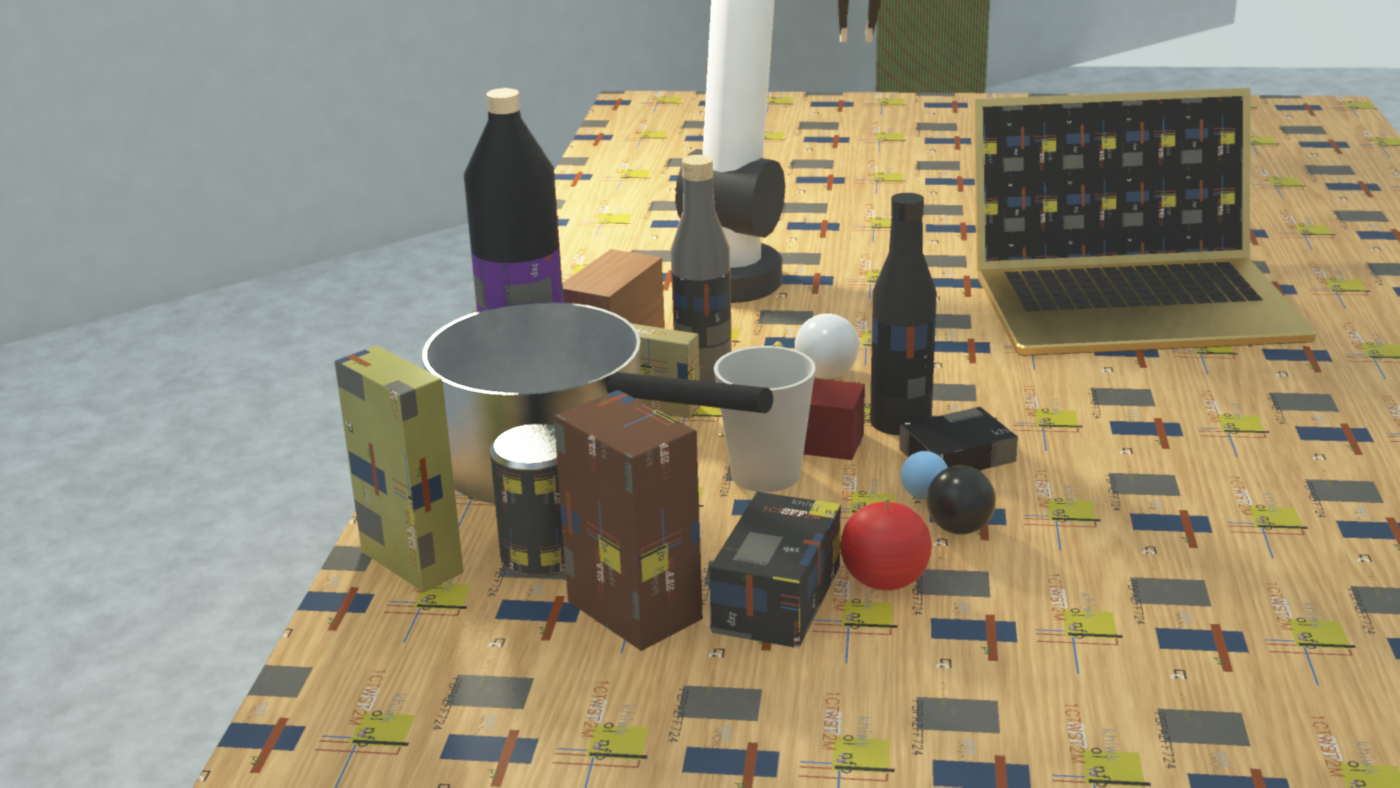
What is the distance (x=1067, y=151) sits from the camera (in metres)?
1.903

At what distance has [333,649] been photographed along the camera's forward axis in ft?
4.262

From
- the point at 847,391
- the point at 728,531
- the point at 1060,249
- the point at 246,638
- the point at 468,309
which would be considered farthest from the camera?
the point at 468,309

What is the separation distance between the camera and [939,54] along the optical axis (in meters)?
4.464

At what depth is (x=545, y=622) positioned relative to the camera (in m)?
1.324

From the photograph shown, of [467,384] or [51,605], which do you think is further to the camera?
[51,605]

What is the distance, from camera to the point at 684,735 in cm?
119.2

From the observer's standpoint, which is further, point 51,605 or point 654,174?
point 51,605

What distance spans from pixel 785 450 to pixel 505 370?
31.7 centimetres

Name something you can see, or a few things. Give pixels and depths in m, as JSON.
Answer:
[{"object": "block", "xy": [835, 419], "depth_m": 1.533}, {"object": "ball", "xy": [921, 472], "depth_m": 1.455}]

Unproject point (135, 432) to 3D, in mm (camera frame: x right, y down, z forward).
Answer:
(-1208, 82, 3531)

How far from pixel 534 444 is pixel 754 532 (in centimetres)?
19.7

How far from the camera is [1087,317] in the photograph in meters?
1.791

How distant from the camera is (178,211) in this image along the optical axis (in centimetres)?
409.6

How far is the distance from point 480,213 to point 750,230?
14.78 inches

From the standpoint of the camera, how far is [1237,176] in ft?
6.281

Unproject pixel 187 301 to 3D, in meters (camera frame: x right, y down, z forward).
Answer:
(-1.293, -0.233, 4.160)

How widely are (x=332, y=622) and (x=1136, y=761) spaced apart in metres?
0.632
